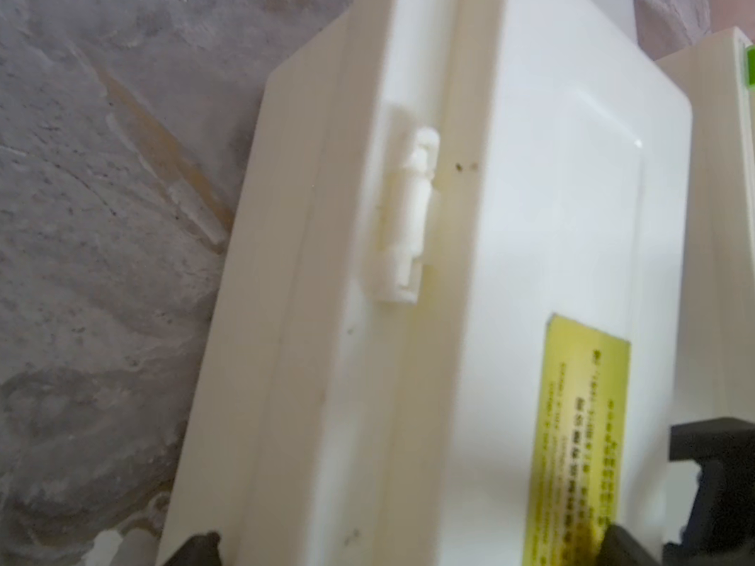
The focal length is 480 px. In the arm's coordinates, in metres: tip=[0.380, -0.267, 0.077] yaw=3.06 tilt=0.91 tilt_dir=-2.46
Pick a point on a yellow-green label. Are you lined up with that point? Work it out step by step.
Yellow-green label: at (584, 375)
Spot straight below the gripper: (405, 550)
Gap right in the picture ≈ 0.024 m
Gap up in the picture ≈ 0.032 m
Picture right, in the arm's axes = (cos(yaw), sin(yaw)) = (cos(3.06), sin(3.06)) = (-0.997, 0.082)
Picture up, in the arm's axes = (-sin(yaw), cos(yaw)) = (-0.082, -0.997)
Move = gap right × picture right + gap up × picture up = 0.024 × (-0.997, 0.082) + 0.032 × (-0.082, -0.997) = (-0.027, -0.030) m
Goal = tip + move = (0.380, -0.267) + (-0.027, -0.030) = (0.353, -0.297) m
Distance to move = √((-0.027)² + (-0.030)²) = 0.040 m
Lined up (within 0.02 m)? 0.040 ≥ 0.02, so no
